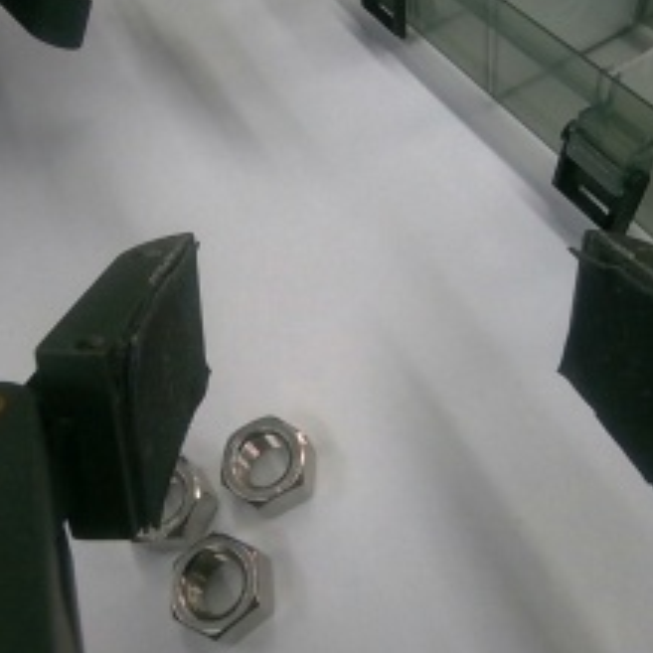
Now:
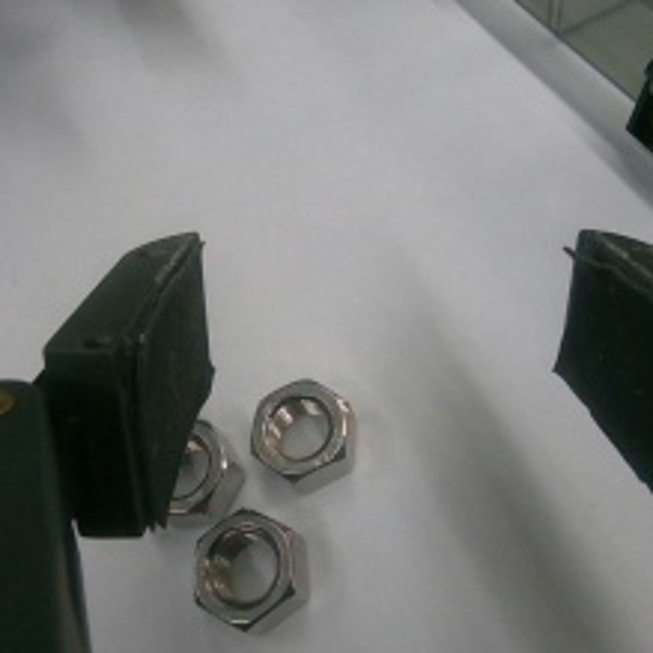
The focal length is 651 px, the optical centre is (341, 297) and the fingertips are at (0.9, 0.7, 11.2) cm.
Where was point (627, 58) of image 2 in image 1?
[551, 121]
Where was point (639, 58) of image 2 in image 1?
[560, 121]
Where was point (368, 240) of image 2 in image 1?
[327, 287]
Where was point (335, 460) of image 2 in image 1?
[294, 487]
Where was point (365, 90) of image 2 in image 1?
[326, 151]
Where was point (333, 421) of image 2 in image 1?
[293, 453]
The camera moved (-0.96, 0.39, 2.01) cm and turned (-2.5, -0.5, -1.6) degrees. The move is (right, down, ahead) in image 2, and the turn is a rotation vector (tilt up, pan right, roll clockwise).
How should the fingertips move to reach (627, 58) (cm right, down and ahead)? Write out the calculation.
Match in image 1: (551, 121)
Lens distortion: small
With the camera's turn undone = (551, 121) rotated by (2.5, 0.5, 1.6) degrees = (565, 96)
Parallax in x = 565 − 627 = -62 px
Pixels from centre = 565 − 341 = 224 px
Depth = (focal length × move right − pixels from centre × move ahead) ÷ parallax = (651 × (-0.96) − 224 × 2.01) ÷ (-62) = (-624.96 − 450.24) ÷ (-62) = -1075.2 ÷ (-62) = 17.3 cm
Right of the camera = (x − centre x) × depth ÷ focal length = (627 − 341) × 17.3 ÷ 651 = 7.6 cm
Down from the camera = (y − centre y) × depth ÷ focal length = (58 − 297) × 17.3 ÷ 651 = -6.4 cm
Offset = (right, down, depth) − fingertips = (7.6, -6.4, 17.3) − (0.9, 0.7, 11.2) = (6.7, -7.1, 6.1) cm
Would closing now pinch that exact spot? no
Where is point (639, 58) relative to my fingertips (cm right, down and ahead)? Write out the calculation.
Match in image 1: (560, 121)
Lens distortion: small
With the camera's turn undone = (560, 121) rotated by (2.5, 0.5, 1.6) degrees = (574, 96)
Parallax in x = 574 − 639 = -65 px
Pixels from centre = 574 − 341 = 233 px
Depth = (focal length × move right − pixels from centre × move ahead) ÷ parallax = (651 × (-0.96) − 233 × 2.01) ÷ (-65) = (-624.96 − 468.33) ÷ (-65) = -1093.29 ÷ (-65) = 16.8 cm
Right of the camera = (x − centre x) × depth ÷ focal length = (639 − 341) × 16.8 ÷ 651 = 7.7 cm
Down from the camera = (y − centre y) × depth ÷ focal length = (58 − 297) × 16.8 ÷ 651 = -6.2 cm
Offset = (right, down, depth) − fingertips = (7.7, -6.2, 16.8) − (0.9, 0.7, 11.2) = (6.8, -6.9, 5.6) cm
Would closing now pinch that exact spot? no
